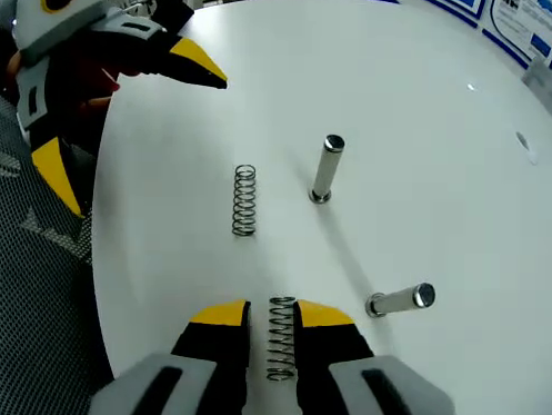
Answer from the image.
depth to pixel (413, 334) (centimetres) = 12.2
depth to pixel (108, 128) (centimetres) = 21.5
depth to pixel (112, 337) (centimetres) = 11.9
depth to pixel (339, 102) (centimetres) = 22.1
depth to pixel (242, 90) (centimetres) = 23.2
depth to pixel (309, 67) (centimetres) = 25.6
